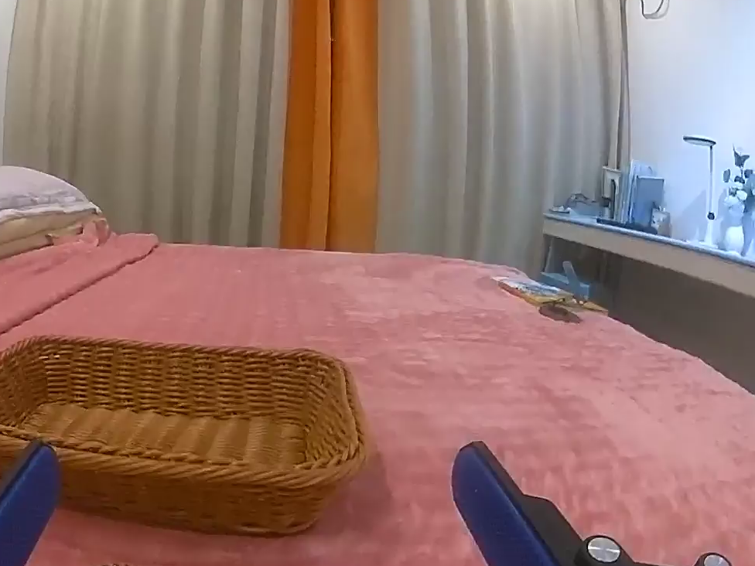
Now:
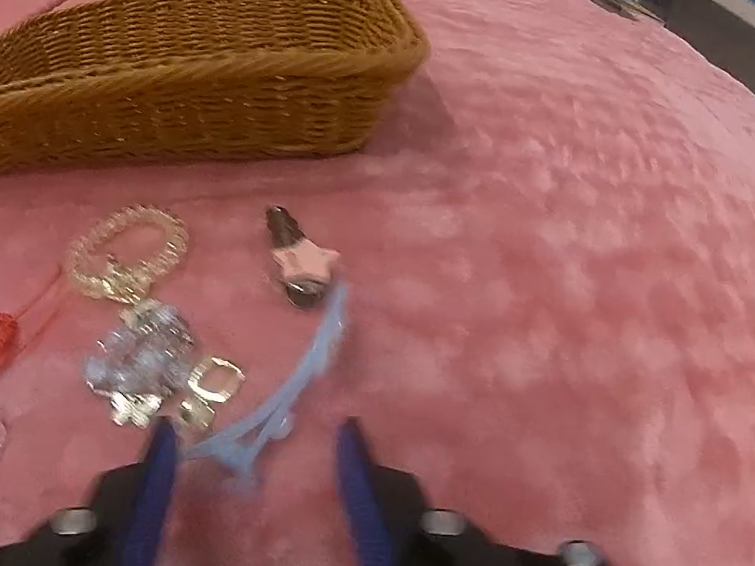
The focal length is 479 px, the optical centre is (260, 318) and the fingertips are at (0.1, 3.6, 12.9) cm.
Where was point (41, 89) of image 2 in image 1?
[49, 449]
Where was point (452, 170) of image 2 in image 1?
[385, 547]
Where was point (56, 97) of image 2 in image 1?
[61, 460]
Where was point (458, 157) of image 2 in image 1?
[391, 533]
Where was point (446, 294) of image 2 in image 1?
out of view
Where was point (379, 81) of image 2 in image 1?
[327, 487]
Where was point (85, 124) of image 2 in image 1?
[80, 478]
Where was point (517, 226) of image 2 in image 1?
out of view
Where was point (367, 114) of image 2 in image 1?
[316, 507]
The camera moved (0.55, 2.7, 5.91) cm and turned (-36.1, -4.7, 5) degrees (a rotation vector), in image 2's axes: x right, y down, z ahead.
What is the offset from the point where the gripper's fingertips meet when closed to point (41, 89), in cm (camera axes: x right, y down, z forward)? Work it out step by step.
Match in image 1: (49, 449)
Lens distortion: too large to triangulate
Estimated depth ≈ 17.7 cm
Right of the camera ≈ -9.6 cm
Down from the camera ≈ -10.1 cm
Offset = (right, down, depth) − fingertips = (-9.6, -10.1, 17.7) − (0.1, 3.6, 12.9) = (-9.7, -13.7, 4.8) cm
Between the fingers? no
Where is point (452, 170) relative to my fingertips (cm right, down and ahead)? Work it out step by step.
Match in image 1: (385, 547)
Lens distortion: too large to triangulate
Estimated depth ≈ 20.6 cm
Right of the camera ≈ 9.1 cm
Down from the camera ≈ -7.0 cm
Offset = (right, down, depth) − fingertips = (9.1, -7.0, 20.6) − (0.1, 3.6, 12.9) = (9.0, -10.6, 7.7) cm
Between the fingers? no
